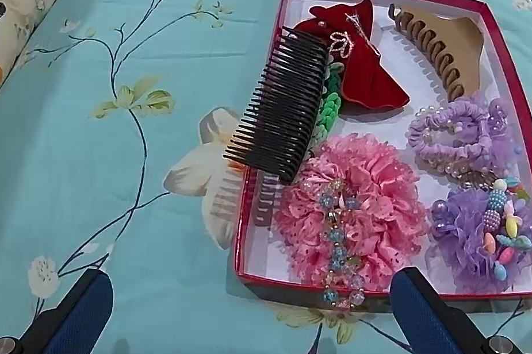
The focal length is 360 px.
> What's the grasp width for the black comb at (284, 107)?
1.9 inches.
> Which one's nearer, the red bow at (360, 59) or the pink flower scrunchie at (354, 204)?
The pink flower scrunchie.
